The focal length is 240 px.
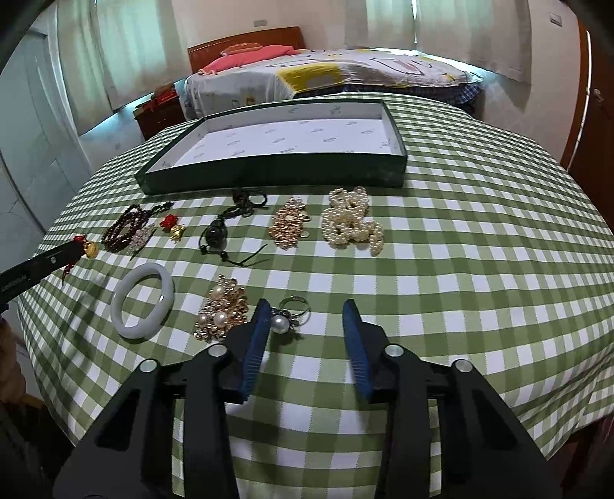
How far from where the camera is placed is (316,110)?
34.6cm

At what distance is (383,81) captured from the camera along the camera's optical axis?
27.41 inches

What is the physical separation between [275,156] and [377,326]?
17.2cm

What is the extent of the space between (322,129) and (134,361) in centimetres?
35.7

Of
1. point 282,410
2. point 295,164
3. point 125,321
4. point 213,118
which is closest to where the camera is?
point 282,410

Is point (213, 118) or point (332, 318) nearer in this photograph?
point (332, 318)

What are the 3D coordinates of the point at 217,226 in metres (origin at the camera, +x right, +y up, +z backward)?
(-0.075, 0.018, -0.186)

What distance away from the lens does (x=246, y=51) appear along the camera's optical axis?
5.318 ft

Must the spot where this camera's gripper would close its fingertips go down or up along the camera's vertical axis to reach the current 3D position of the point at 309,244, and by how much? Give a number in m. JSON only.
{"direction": "up", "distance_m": 0.039}

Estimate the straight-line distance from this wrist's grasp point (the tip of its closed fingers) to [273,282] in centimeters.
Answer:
3.9

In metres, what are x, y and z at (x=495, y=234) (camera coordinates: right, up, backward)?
(0.164, 0.011, -0.158)

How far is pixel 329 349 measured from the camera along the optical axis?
0.122 meters

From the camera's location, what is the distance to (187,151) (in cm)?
34.7

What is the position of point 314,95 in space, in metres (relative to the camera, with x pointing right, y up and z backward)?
(0.022, 0.471, -0.623)

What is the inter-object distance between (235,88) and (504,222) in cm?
101.8

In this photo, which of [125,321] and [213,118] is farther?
[213,118]

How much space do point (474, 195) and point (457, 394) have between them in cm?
21.3

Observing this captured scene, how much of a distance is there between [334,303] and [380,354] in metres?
0.069

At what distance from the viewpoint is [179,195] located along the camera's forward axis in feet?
0.835

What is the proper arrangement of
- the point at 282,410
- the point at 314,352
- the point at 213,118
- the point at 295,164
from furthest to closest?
the point at 213,118
the point at 295,164
the point at 314,352
the point at 282,410

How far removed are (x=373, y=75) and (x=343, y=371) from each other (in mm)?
914

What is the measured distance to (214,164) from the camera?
0.718ft

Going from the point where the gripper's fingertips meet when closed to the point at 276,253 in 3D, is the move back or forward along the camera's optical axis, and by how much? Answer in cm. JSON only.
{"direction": "forward", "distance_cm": 4.5}

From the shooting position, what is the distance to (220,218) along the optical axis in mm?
202

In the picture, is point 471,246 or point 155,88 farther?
point 155,88

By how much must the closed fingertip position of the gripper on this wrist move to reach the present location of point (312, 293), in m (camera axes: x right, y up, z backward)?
(0.002, 0.007, -0.019)

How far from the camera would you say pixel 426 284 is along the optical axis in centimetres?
14.1
